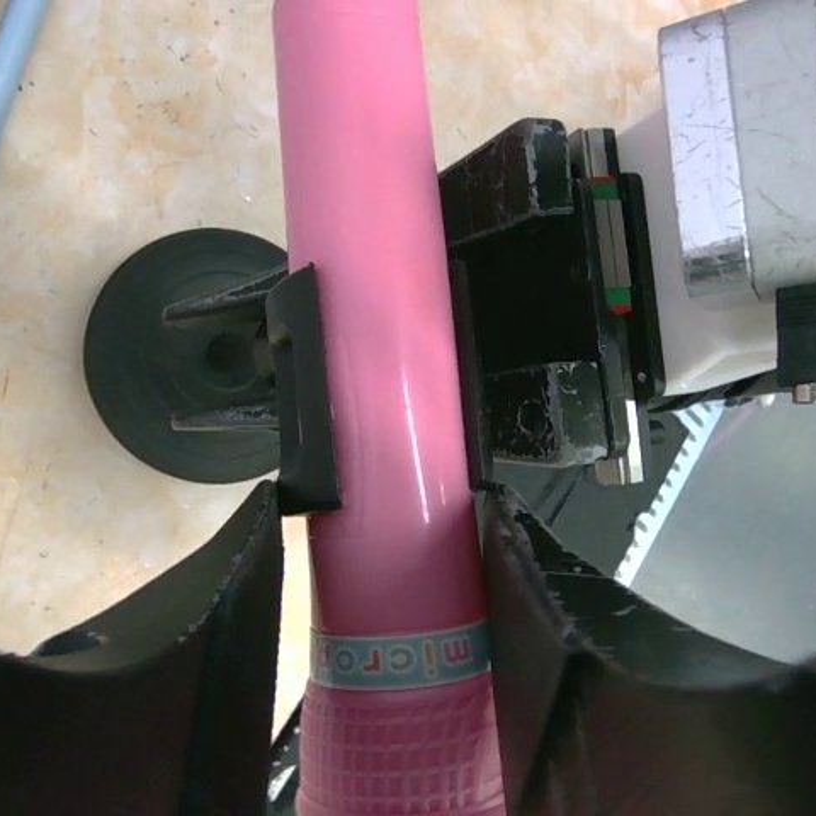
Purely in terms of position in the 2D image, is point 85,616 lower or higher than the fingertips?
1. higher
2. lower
2
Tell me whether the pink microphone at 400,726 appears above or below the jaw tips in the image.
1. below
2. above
1
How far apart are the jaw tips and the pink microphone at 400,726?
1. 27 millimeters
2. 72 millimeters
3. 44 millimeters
3
